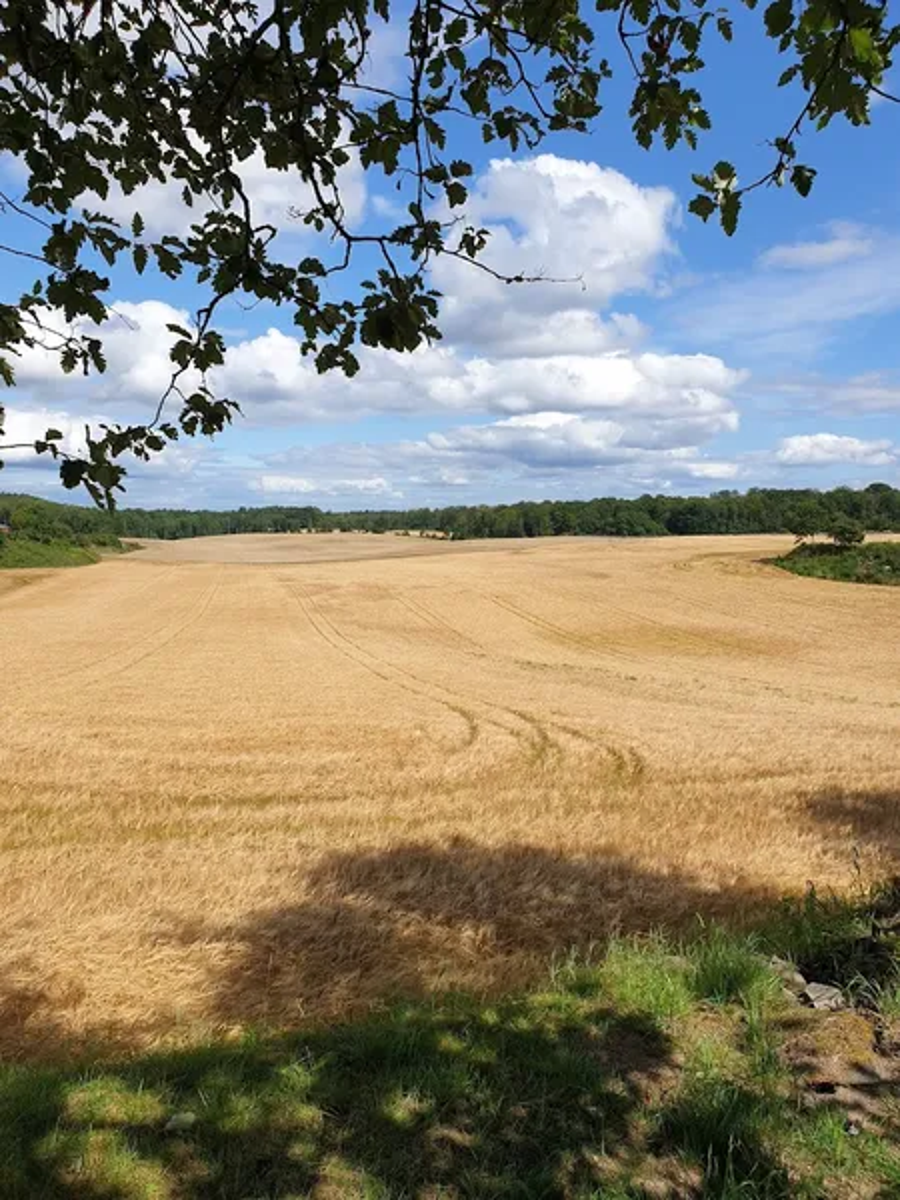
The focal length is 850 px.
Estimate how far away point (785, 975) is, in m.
4.75
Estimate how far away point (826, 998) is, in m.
4.46
